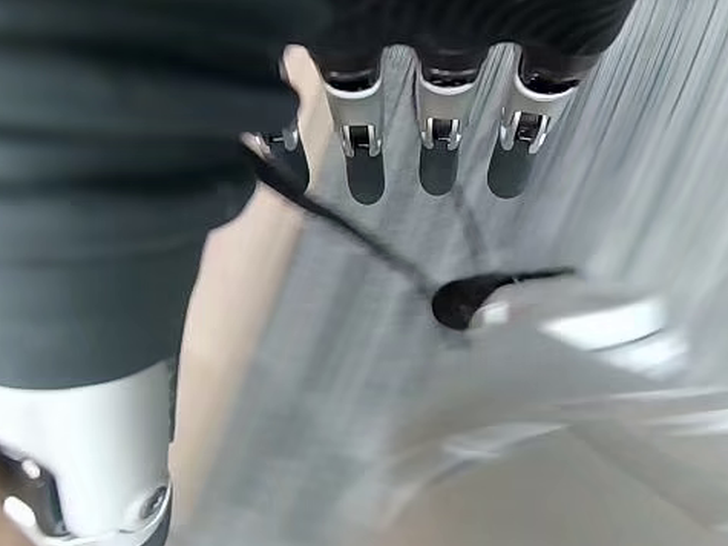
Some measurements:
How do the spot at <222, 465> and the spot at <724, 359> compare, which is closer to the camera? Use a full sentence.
Between the spot at <222, 465> and the spot at <724, 359>, the one more in the foreground is the spot at <724, 359>.
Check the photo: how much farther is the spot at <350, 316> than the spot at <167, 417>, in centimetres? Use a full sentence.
Compared with the spot at <167, 417>, the spot at <350, 316> is farther from the lens by 60.6 cm.
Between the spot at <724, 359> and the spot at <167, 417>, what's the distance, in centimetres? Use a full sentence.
The actual distance between the spot at <724, 359> and the spot at <167, 417> is close to 63.2 cm.
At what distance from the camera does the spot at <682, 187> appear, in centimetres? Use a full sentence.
From the lens, the spot at <682, 187> is about 56.6 cm away.
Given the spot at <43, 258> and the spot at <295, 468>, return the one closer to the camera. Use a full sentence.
From the camera's viewpoint, the closer of the spot at <43, 258> and the spot at <295, 468> is the spot at <43, 258>.
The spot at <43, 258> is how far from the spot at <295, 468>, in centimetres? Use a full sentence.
Between the spot at <295, 468> and the spot at <43, 258>, the distance is 68.8 cm.
